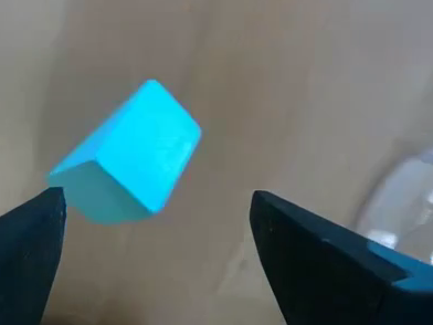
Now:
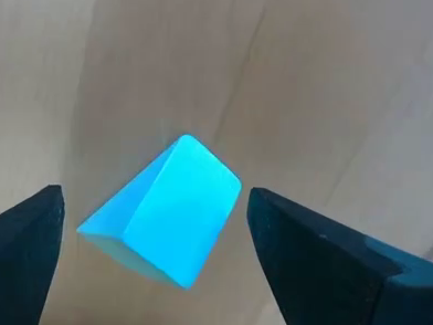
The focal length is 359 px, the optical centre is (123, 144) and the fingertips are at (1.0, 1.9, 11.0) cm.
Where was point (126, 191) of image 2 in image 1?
[97, 133]
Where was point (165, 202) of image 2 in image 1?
[135, 132]
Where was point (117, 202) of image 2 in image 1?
[90, 140]
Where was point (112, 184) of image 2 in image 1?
[82, 130]
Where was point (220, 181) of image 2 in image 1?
[181, 121]
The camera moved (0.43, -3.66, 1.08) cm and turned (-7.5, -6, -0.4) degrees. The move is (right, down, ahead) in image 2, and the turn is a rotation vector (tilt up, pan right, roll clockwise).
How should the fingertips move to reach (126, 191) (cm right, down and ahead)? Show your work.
In image 1: (97, 133)
Lens distortion: small
With the camera's turn undone = (97, 133) rotated by (7.5, 6, 0.4) degrees = (135, 85)
Disparity in y = 85 - 191 = -106 px
Pixels from centre = 85 - 144 = -59 px
Depth = (focal length * move down - pixels from centre * move ahead) / disparity = (359 * (-3.66) - (-59) * 1.08) / (-106) = (-1313.94 - (-63.72)) / (-106) = -1250.22 / (-106) = 11.8 cm
Right of the camera = (x - centre x) * depth / focal length = (126 - 123) * 11.8 / 359 = 0.1 cm
Down from the camera = (y - centre y) * depth / focal length = (191 - 144) * 11.8 / 359 = 1.5 cm
Offset = (right, down, depth) - fingertips = (0.1, 1.5, 11.8) - (1.0, 1.9, 11.0) = (-0.9, -0.4, 0.8) cm
Between the fingers? maybe
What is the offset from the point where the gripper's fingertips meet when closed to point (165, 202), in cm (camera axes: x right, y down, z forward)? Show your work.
In image 1: (135, 132)
Lens distortion: small
With the camera's turn undone = (135, 132) rotated by (7.5, 6, 0.4) degrees = (174, 84)
Disparity in y = 84 - 202 = -118 px
Pixels from centre = 84 - 144 = -60 px
Depth = (focal length * move down - pixels from centre * move ahead) / disparity = (359 * (-3.66) - (-60) * 1.08) / (-118) = (-1313.94 - (-64.8)) / (-118) = -1249.14 / (-118) = 10.6 cm
Right of the camera = (x - centre x) * depth / focal length = (165 - 123) * 10.6 / 359 = 1.2 cm
Down from the camera = (y - centre y) * depth / focal length = (202 - 144) * 10.6 / 359 = 1.7 cm
Offset = (right, down, depth) - fingertips = (1.2, 1.7, 10.6) - (1.0, 1.9, 11.0) = (0.2, -0.2, -0.4) cm
Between the fingers? yes
